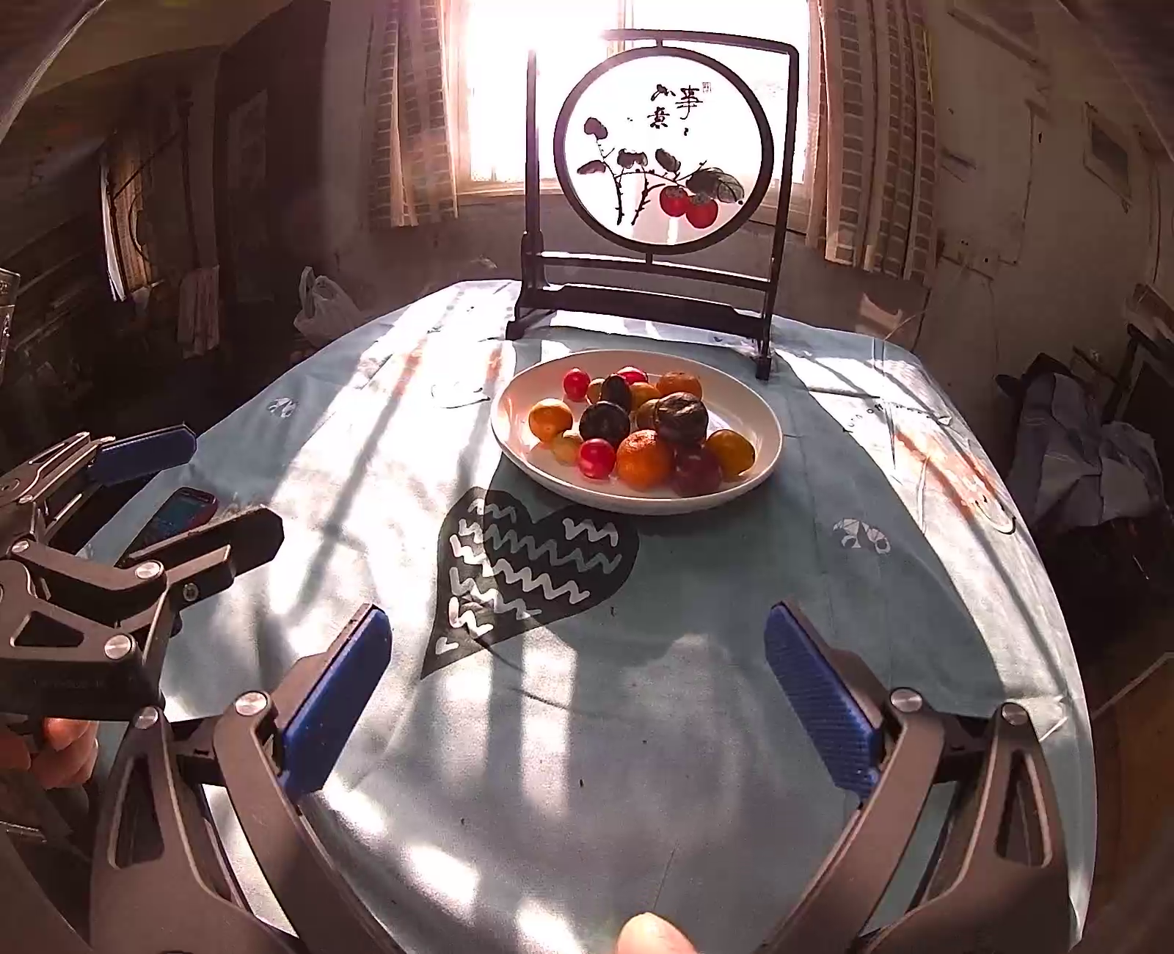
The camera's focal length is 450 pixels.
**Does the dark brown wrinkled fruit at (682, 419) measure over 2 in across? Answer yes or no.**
no

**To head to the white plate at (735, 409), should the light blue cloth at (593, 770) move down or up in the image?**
up

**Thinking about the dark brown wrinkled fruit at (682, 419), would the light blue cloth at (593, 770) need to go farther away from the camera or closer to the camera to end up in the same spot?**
farther

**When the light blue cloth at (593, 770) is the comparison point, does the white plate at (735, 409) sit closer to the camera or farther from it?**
farther

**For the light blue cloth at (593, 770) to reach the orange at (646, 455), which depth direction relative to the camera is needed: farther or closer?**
farther

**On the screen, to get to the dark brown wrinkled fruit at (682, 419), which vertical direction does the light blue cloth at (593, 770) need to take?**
up

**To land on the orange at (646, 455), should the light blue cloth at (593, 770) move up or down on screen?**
up

